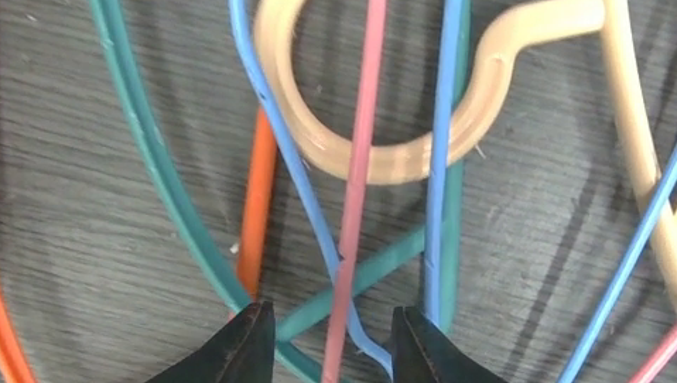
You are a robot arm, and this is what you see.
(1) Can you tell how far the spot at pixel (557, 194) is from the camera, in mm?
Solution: 177 mm.
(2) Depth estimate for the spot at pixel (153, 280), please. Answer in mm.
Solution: 185 mm.
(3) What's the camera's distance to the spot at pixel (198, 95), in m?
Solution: 0.179 m.
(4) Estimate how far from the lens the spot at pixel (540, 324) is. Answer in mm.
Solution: 181 mm.
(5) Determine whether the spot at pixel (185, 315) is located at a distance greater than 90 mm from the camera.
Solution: Yes.
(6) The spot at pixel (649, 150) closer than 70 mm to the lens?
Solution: No.
